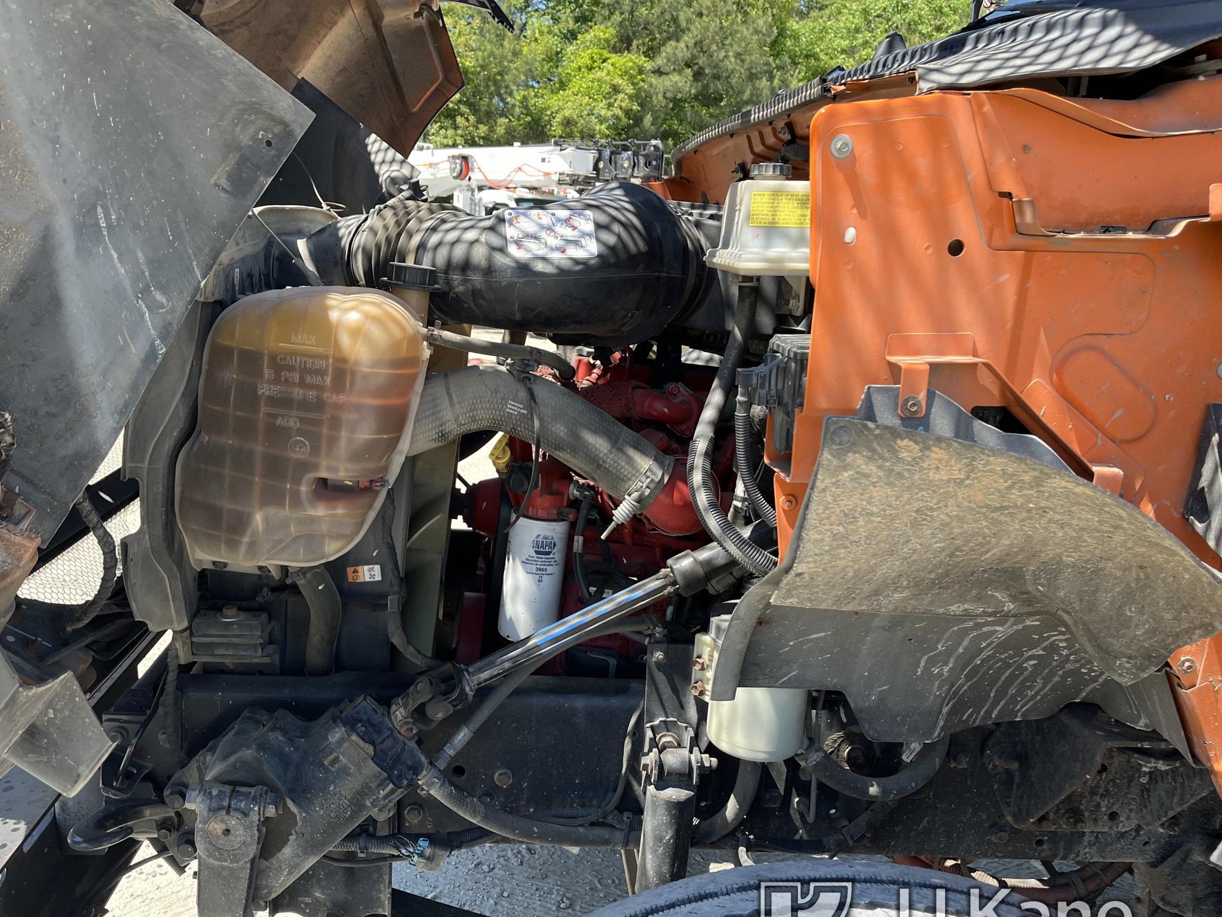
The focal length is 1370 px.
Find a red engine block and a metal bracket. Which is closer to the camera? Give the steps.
Red engine block: at (639, 532), depth ≈ 229.8 cm
Metal bracket: at (227, 872), depth ≈ 190.2 cm
Comparison: 190.2 < 229.8
Answer: metal bracket
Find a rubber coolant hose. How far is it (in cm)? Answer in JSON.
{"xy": [704, 443], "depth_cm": 187.2}
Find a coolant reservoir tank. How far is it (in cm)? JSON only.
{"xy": [298, 426], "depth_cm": 177.2}
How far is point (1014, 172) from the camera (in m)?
1.546
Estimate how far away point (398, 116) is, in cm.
286.8
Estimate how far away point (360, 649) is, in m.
2.107
